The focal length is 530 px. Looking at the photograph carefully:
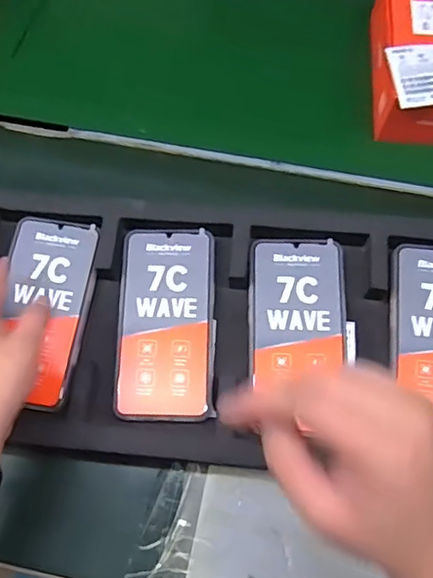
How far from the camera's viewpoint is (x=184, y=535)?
0.394m

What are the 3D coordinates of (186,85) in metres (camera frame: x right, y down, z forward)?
(-0.043, -0.281, 0.766)

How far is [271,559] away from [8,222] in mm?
363

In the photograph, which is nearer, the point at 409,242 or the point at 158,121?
the point at 409,242

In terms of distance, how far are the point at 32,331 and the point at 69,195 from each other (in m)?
0.174

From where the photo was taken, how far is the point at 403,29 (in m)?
0.550

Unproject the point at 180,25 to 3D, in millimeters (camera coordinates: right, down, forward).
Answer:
(-51, -355, 756)

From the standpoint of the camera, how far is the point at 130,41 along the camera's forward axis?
2.370 ft

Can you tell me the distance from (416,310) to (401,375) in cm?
5.7

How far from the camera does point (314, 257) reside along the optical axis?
0.459 m

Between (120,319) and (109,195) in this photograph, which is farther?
(109,195)

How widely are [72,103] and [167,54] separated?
0.506 ft

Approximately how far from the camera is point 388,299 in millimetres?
451

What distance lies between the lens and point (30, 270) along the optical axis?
1.482 ft

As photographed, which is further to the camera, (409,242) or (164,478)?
(409,242)

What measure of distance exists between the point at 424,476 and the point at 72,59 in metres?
0.639

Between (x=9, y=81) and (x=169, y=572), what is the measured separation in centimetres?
56.3

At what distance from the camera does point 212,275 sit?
0.454 metres

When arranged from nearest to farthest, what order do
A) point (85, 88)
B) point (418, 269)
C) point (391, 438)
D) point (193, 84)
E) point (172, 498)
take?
point (391, 438) < point (172, 498) < point (418, 269) < point (85, 88) < point (193, 84)

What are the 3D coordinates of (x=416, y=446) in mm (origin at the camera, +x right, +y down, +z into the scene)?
(83, 66, 217)

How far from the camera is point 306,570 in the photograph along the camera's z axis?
38.6 cm

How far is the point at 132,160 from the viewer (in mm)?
530

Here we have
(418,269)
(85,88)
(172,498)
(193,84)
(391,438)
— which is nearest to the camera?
(391,438)
